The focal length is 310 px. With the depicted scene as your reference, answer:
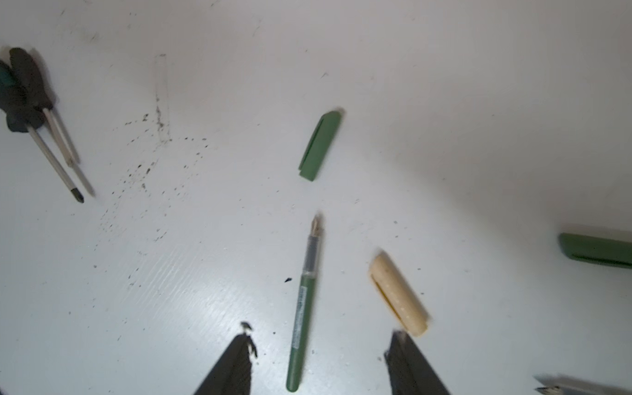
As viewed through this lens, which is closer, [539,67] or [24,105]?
[539,67]

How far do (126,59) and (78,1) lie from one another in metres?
0.098

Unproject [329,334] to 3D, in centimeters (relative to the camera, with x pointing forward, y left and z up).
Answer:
(24.9, -1.1, -9.9)

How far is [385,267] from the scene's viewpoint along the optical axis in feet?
0.778

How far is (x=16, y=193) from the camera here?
318mm

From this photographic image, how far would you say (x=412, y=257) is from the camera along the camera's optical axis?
24.2 cm

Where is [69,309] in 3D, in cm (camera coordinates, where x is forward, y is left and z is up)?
(29.4, 22.4, -9.5)

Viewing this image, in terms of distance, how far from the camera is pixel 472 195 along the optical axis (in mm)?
237

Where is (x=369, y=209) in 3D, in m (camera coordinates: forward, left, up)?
(0.251, -0.044, -0.008)

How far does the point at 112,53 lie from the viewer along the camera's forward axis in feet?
1.025

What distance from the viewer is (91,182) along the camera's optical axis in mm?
303

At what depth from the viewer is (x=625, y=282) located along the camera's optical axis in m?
0.214

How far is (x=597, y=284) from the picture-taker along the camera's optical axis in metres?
0.217

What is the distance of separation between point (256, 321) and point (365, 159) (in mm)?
153

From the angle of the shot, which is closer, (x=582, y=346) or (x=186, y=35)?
(x=582, y=346)

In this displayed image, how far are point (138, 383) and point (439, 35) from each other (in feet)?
1.230

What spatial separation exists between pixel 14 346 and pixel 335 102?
361 millimetres

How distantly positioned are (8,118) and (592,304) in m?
0.512

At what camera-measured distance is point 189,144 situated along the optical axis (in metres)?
0.287

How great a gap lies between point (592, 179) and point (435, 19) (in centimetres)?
16.7

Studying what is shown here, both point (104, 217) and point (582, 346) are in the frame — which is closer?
point (582, 346)
